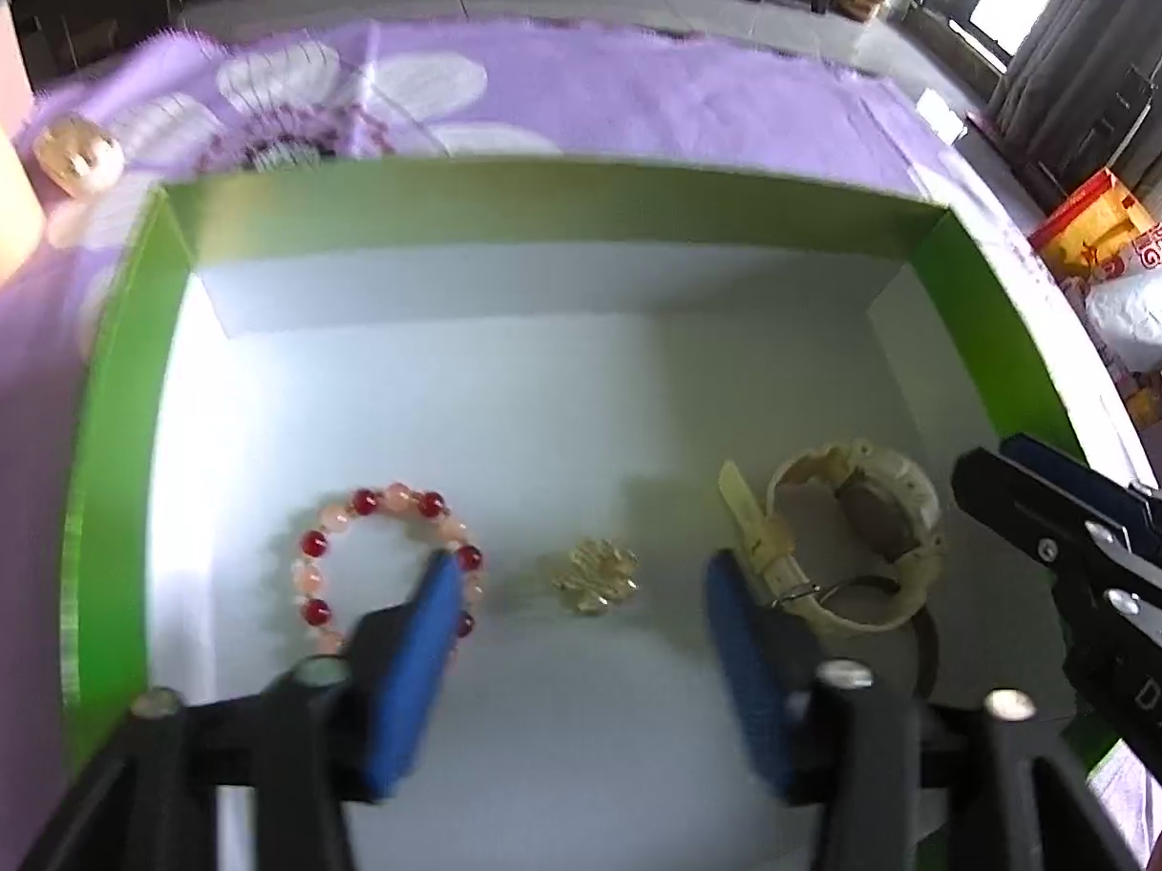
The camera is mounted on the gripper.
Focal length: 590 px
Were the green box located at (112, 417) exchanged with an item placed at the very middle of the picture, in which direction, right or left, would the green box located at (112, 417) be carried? Right
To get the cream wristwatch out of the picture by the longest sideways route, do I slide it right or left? Left
